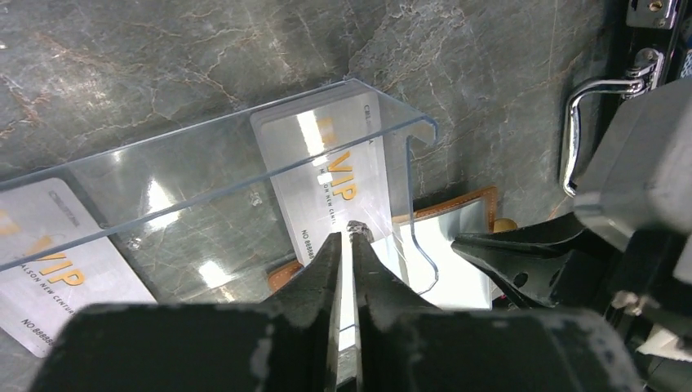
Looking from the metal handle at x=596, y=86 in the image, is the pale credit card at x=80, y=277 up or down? Down.
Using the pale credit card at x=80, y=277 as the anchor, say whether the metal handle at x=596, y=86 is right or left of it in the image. Right.
